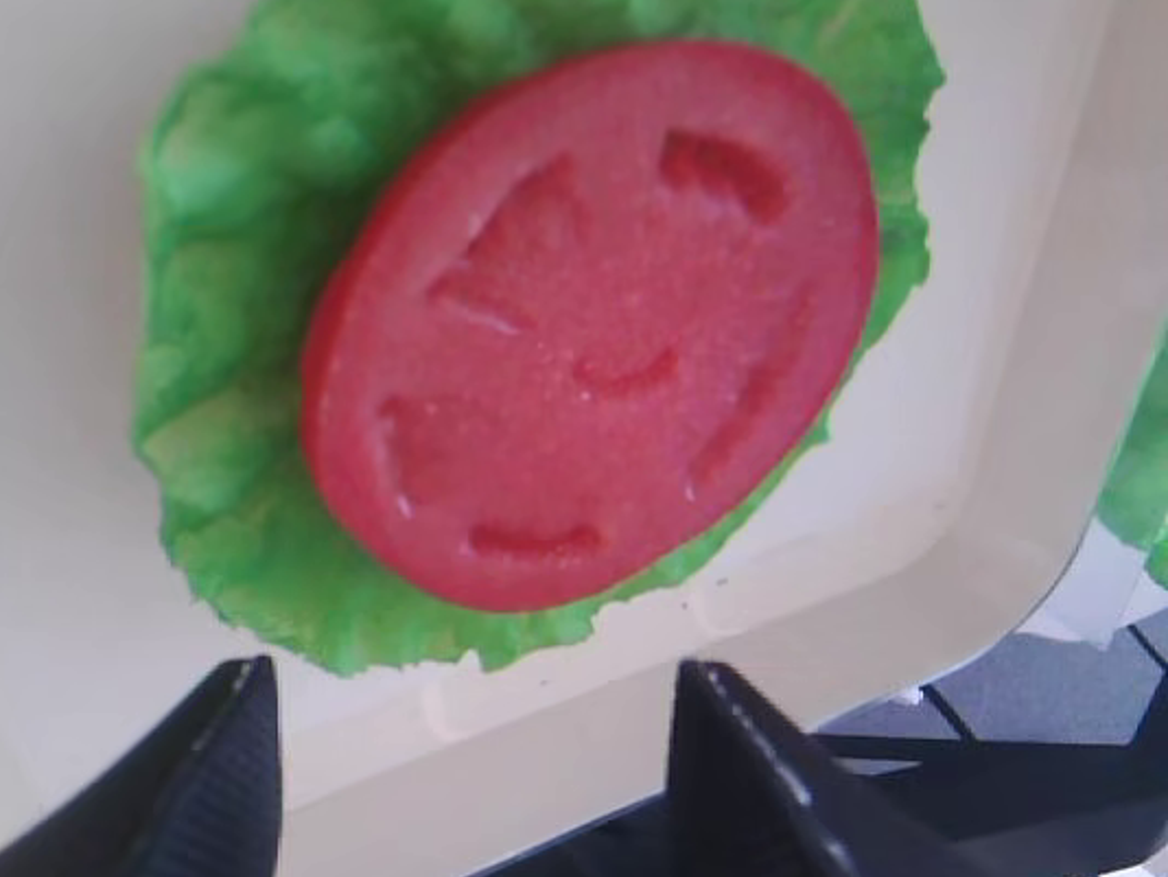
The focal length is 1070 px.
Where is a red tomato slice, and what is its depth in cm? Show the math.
Position in the image: (602, 298)
Edge pixels: (364, 542), (821, 84)
Apparent size = √((821 − 364)² + (542 − 84)²) = 647 px
Actual size ≈ 8.0 cm
Depth = focal length × actual size ÷ apparent size = 1070 × 8.0 ÷ 647 = 13.2 cm
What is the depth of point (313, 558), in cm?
15.0
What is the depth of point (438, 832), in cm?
21.3
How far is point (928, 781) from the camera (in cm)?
44.8
